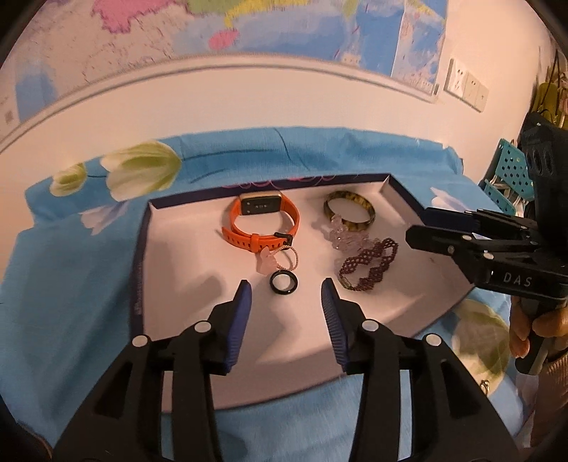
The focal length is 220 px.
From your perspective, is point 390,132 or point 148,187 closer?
point 148,187

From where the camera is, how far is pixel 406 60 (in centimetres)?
25.6

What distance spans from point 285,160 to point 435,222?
0.219 metres

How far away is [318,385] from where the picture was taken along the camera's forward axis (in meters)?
0.098

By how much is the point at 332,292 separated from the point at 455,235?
0.095m

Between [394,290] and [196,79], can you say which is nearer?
[394,290]

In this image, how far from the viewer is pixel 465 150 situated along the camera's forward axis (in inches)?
18.85

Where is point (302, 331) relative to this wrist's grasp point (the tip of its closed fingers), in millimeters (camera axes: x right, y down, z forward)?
(13, 39, 16)

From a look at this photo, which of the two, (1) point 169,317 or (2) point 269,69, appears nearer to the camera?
(1) point 169,317

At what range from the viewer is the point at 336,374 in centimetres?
12.5

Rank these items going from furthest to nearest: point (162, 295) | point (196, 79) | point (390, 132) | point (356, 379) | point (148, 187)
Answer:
point (390, 132) > point (148, 187) > point (196, 79) > point (162, 295) > point (356, 379)

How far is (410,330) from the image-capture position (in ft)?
0.490

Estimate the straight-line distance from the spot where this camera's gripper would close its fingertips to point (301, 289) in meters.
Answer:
0.045

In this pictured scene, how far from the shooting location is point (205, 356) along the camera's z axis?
65mm

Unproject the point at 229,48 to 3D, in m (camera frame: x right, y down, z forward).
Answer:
(-0.070, -0.225, 0.196)

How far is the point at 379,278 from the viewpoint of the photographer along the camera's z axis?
0.183m

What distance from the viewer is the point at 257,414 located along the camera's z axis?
10.1 centimetres

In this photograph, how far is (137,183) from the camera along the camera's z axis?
0.252 metres

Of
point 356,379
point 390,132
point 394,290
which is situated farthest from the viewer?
point 390,132

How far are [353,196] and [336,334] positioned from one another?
203mm

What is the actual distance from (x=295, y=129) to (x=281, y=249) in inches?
7.86

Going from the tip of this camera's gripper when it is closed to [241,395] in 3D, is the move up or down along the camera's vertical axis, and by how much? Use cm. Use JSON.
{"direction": "down", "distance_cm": 7.2}

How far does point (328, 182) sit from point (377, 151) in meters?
0.186

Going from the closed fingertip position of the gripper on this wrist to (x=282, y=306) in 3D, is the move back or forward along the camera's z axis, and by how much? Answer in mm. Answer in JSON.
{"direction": "forward", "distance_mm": 29}

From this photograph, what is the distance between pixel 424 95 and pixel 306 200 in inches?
14.37

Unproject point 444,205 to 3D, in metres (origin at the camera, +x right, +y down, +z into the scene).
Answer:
(0.261, -0.039, 0.288)

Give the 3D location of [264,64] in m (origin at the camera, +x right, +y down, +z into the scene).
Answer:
(-0.028, -0.217, 0.225)
